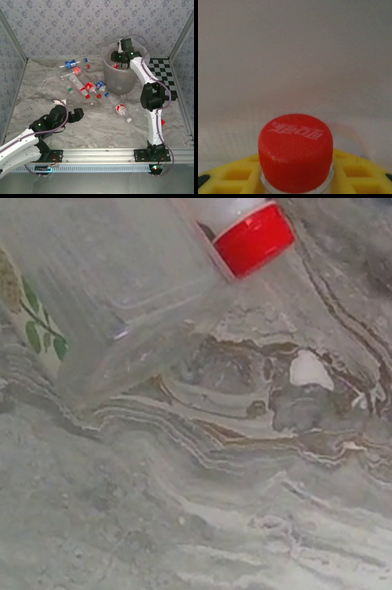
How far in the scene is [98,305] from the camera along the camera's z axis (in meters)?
0.19

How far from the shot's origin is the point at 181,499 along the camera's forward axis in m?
0.23

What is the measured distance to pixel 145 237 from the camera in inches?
7.97

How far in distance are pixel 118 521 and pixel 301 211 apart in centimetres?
16.8

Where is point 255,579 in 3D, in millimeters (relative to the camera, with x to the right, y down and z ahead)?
(22, 68, 230)

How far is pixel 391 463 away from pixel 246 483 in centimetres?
7.2

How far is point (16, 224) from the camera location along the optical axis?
7.71 inches

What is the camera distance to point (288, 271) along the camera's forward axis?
290 mm

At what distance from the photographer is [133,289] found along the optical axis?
19.3cm

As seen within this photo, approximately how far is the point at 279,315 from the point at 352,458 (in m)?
0.07

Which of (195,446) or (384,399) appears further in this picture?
(384,399)

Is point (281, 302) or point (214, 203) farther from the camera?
point (281, 302)

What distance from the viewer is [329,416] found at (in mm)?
269

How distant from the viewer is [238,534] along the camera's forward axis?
0.769 feet

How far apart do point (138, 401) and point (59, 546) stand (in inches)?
2.37

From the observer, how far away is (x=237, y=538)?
9.19 inches

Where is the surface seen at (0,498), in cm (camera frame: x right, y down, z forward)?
(-6.1, 3.4, 21.2)

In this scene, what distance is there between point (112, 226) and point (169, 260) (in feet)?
0.06

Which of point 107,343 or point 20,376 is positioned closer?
point 107,343

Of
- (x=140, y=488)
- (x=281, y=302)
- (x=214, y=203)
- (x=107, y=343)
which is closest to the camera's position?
(x=107, y=343)

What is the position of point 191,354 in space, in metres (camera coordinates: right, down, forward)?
(-0.001, -0.015, 0.252)

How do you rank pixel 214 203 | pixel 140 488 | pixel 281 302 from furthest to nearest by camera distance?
pixel 281 302 > pixel 214 203 > pixel 140 488

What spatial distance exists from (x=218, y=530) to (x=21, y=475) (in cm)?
7.0
